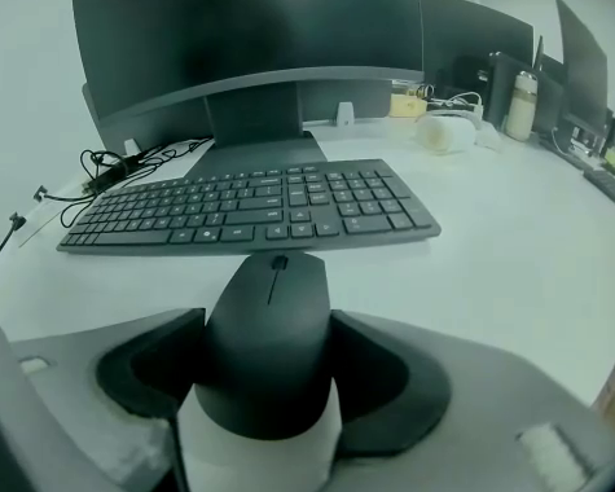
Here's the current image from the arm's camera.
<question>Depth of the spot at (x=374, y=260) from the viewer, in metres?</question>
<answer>approx. 0.149 metres</answer>
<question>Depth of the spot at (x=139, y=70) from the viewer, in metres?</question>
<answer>approx. 0.146 metres</answer>
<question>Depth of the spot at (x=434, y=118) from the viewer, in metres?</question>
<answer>approx. 0.282 metres</answer>
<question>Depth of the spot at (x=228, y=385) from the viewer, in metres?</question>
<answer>approx. 0.083 metres</answer>
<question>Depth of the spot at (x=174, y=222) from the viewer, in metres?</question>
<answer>approx. 0.156 metres</answer>
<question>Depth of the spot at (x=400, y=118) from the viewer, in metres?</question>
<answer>approx. 0.498 metres</answer>
